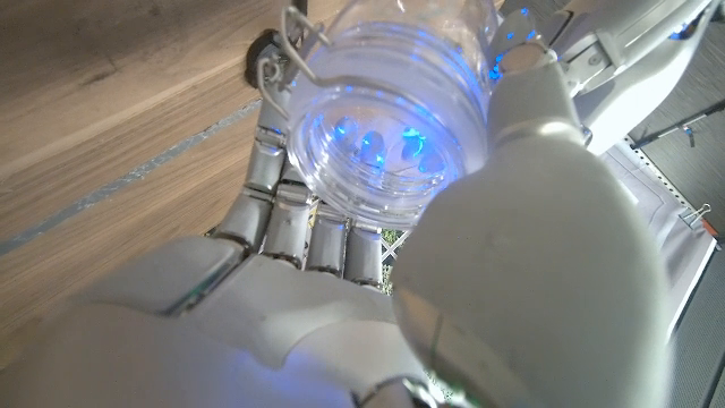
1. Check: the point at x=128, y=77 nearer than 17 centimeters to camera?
no
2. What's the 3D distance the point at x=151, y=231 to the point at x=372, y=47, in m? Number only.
0.502
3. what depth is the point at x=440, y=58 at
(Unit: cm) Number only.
8.5
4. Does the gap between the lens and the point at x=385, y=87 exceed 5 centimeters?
yes
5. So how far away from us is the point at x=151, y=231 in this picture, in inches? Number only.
16.7
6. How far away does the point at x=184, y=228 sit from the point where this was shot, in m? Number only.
0.481
